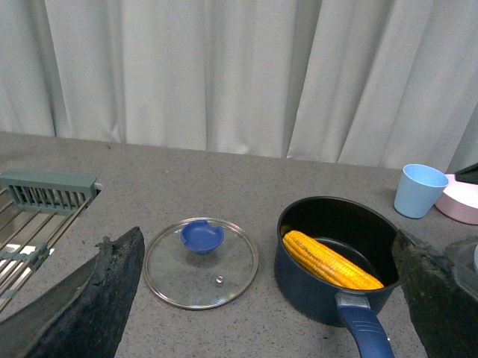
Relative to my fingertips, how far to the side is the corn? [metres] Number only. Count right as positive.
0.098
Identify whether the end effector should move up or down in the wrist image to point at the corn.
down
How far is it, along the gripper's heading, from the fingertips to the corn? [metres] Number only.
0.184
